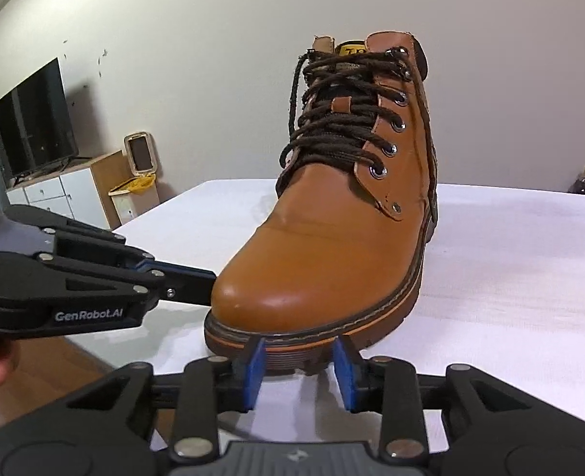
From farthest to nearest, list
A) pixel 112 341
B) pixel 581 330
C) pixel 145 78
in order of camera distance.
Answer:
pixel 145 78
pixel 112 341
pixel 581 330

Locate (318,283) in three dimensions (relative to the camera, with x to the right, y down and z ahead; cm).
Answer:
(1.3, 2.3, 17.9)

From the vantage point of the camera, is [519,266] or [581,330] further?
[519,266]

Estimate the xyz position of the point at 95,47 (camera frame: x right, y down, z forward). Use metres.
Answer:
(-1.291, -1.276, 1.873)

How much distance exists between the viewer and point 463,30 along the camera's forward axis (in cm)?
132.2

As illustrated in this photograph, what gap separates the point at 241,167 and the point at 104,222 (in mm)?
967

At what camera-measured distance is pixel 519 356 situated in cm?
15.9

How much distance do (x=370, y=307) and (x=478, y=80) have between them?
5.525ft

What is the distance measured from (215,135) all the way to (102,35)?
1091 mm

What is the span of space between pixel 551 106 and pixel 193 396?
1.916 metres

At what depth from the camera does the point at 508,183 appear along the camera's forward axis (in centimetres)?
160.6

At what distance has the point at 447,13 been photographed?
4.285ft

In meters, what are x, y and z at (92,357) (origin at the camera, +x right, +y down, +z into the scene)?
(-0.144, 0.083, 0.219)

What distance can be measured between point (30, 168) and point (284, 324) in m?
3.080

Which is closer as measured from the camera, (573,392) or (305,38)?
(573,392)

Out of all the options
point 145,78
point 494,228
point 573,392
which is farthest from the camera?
point 145,78

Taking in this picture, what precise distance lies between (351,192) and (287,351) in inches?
4.03

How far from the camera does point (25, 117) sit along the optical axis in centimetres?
207.8

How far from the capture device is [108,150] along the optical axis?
2.256 metres

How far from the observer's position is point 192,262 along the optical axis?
32.6 centimetres

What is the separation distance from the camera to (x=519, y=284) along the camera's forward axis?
214 mm

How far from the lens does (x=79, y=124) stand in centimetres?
222.5

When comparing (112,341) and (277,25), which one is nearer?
(112,341)
